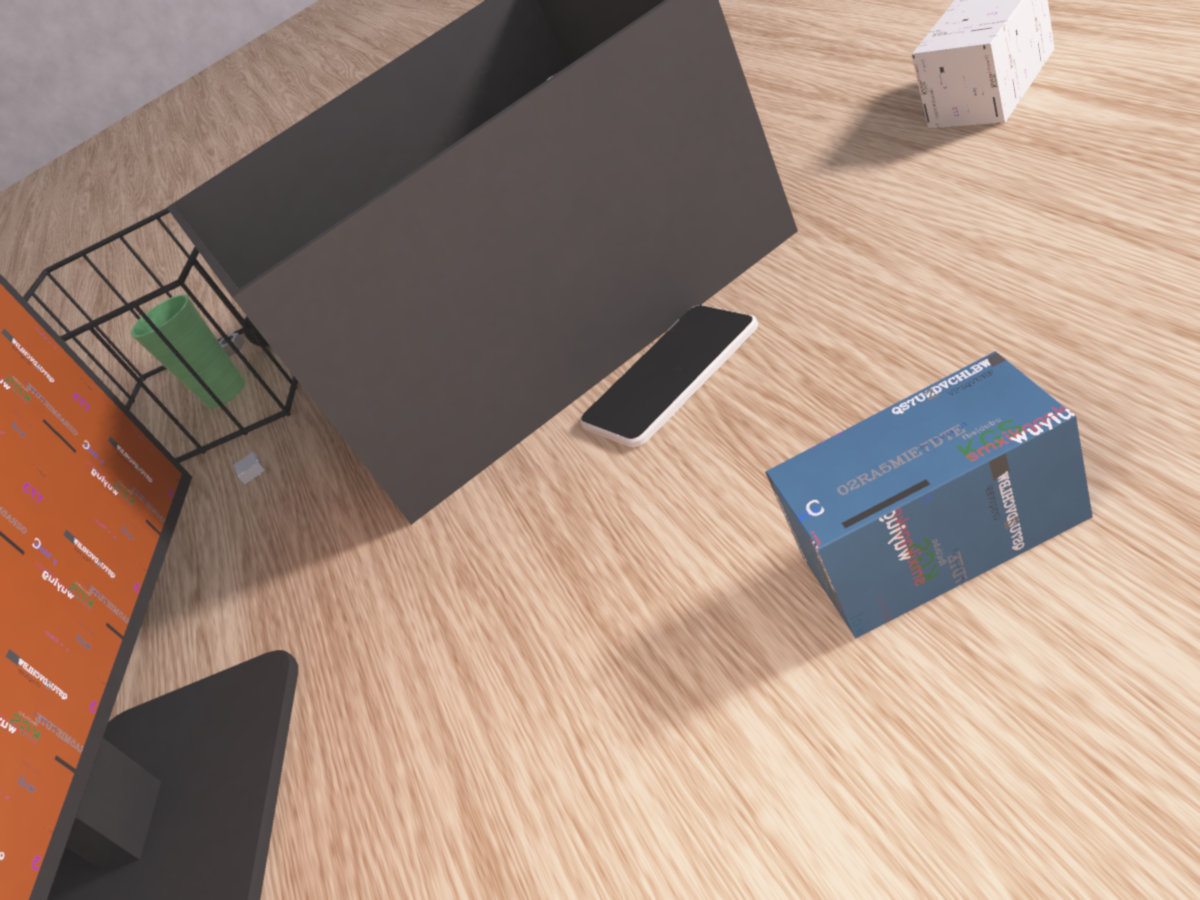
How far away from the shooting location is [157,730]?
0.688 metres

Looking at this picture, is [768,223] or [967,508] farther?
[768,223]

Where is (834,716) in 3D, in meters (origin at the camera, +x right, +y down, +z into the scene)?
(0.116, 0.132, 0.490)

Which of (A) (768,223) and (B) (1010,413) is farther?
(A) (768,223)

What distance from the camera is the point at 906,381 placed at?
64.2 cm

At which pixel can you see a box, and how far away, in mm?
[934,491], 471 mm

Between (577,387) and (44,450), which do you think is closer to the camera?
(44,450)

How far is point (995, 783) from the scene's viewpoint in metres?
0.434

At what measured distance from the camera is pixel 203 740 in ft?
2.164

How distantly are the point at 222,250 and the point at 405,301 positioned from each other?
0.304m

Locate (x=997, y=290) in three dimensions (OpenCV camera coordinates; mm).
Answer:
(269, -108, 670)

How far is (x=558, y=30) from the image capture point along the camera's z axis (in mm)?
949

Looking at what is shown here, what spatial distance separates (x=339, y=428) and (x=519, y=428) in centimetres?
14.2

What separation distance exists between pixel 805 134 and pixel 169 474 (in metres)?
0.649

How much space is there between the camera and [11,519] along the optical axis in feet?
1.976

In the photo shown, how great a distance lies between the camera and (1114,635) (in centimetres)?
46.0

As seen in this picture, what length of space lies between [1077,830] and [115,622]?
57.2 centimetres

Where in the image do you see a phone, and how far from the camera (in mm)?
[667, 375], 744 mm

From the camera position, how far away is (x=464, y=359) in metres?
0.724
